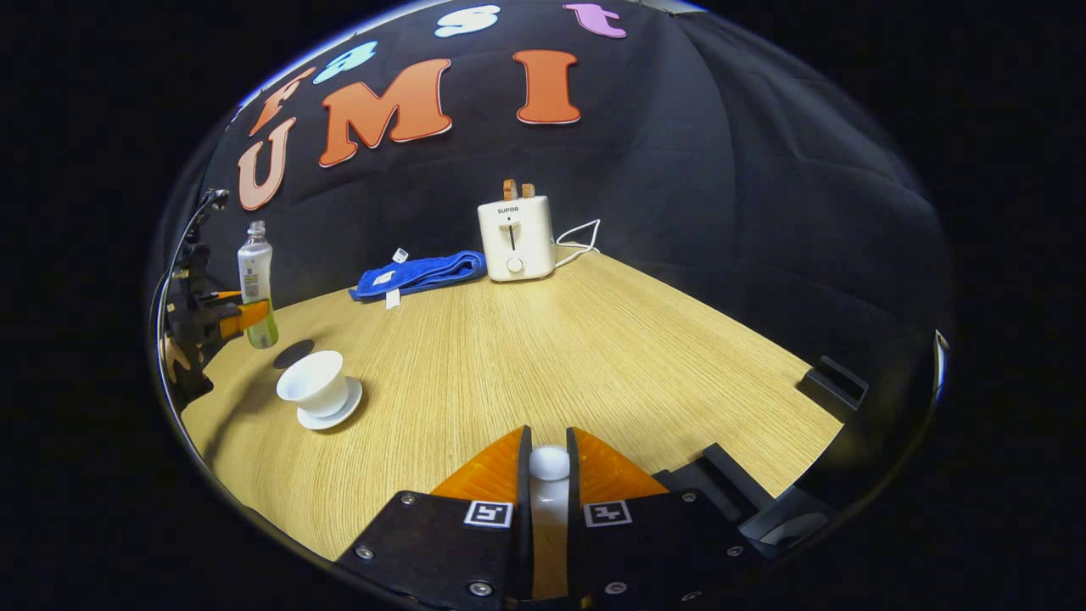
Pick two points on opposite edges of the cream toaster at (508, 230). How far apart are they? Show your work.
Real size ≈ 13.4 cm
Endpoints: (481, 235), (551, 224)
Size in the image = √((551 - 481)² + (235 - 224)²) = 71 px
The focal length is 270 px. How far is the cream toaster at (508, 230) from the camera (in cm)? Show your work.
Depth = focal length · real size / size in the image = 270 · 13.4 / 71 = 51.0 cm
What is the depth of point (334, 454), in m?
0.151
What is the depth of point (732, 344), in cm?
25.0
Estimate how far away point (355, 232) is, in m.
0.585
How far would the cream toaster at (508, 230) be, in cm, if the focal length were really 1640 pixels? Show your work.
Depth = focal length · real size / size in the image = 1640 · 13.4 / 71 = 309.5 cm
